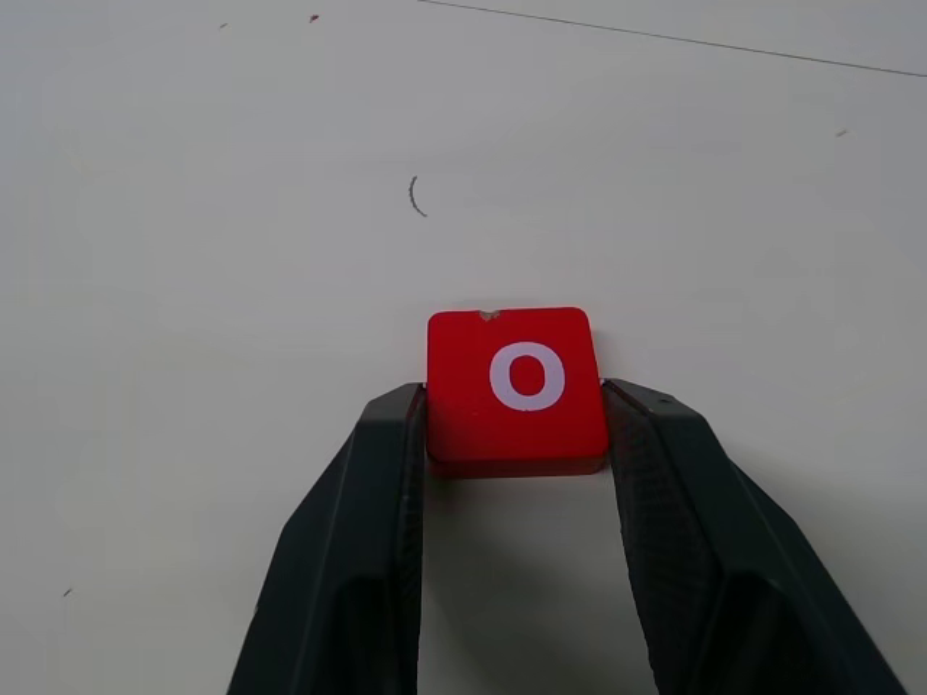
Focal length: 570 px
width of the red block at <516, 409>: 1.2 in
the red block at <516, 409> camera depth: 3.8 in
